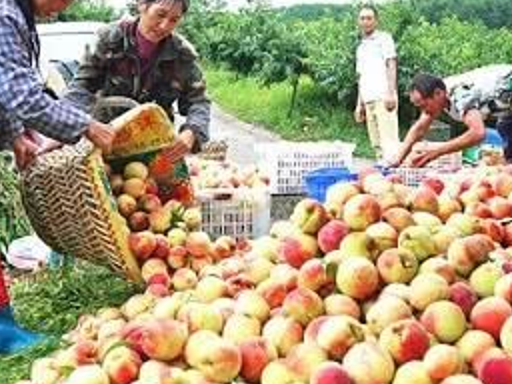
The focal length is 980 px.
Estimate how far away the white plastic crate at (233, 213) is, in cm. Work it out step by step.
Edge pixels: (196, 199), (271, 199)
Real size ≈ 38.1 cm
Size in the image = 271 - 196 = 75 px
Distance from the camera = focal length × real size / size in the image = 980 × 38.1 / 75 = 497.8 cm
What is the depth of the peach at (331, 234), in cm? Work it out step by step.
Edge pixels: (332, 220), (332, 250)
Real size ≈ 7.8 cm
Size in the image = 250 - 220 = 30 px
Distance from the camera = focal length × real size / size in the image = 980 × 7.8 / 30 = 254.8 cm
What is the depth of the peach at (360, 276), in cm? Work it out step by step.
Edge pixels: (335, 279), (380, 279)
Real size ≈ 10.4 cm
Size in the image = 380 - 335 = 45 px
Distance from the camera = focal length × real size / size in the image = 980 × 10.4 / 45 = 226.5 cm
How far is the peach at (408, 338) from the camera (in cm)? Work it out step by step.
Edge pixels: (380, 340), (430, 340)
Real size ≈ 10.2 cm
Size in the image = 430 - 380 = 50 px
Distance from the camera = focal length × real size / size in the image = 980 × 10.2 / 50 = 199.9 cm
